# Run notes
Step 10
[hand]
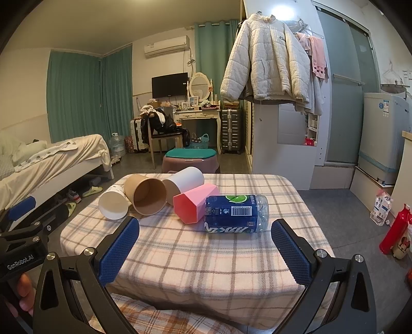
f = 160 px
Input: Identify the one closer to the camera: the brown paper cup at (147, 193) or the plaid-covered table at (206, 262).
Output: The plaid-covered table is closer to the camera.
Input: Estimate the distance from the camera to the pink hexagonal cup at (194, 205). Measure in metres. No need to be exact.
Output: That's 0.28 m.
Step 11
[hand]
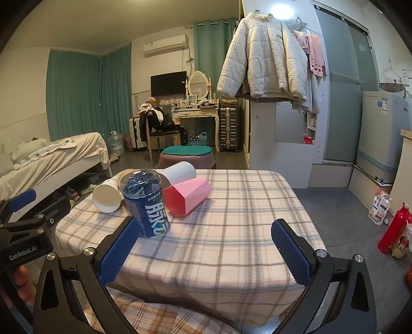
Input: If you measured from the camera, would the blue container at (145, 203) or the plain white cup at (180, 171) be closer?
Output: I'd say the blue container.
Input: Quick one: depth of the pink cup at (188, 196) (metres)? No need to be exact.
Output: It's 0.29 m away.
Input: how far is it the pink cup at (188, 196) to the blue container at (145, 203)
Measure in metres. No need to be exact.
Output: Around 0.09 m, point to point.
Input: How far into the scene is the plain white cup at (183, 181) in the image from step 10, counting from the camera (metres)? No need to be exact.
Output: The plain white cup at (183, 181) in the image from step 10 sits about 0.36 m away.
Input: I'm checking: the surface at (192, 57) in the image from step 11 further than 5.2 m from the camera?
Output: nope
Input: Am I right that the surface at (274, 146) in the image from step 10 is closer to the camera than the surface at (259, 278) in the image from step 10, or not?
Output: nope
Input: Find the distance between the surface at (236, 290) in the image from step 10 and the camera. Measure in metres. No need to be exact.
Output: That's 0.17 m.
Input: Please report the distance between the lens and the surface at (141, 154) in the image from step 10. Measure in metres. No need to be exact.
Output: Estimated at 2.73 m.
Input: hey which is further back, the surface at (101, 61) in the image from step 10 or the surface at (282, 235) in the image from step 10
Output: It would be the surface at (101, 61) in the image from step 10.
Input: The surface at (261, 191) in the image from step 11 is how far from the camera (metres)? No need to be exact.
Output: Estimated at 0.39 m.
